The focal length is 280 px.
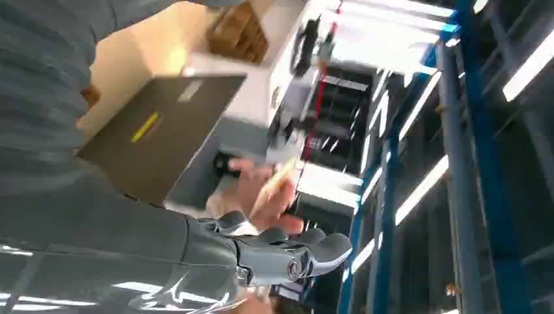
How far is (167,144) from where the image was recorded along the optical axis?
1.440ft

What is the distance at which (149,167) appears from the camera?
1.359ft

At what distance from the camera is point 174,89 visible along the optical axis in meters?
0.541

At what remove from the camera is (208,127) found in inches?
17.35

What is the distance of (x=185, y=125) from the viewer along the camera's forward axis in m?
0.455
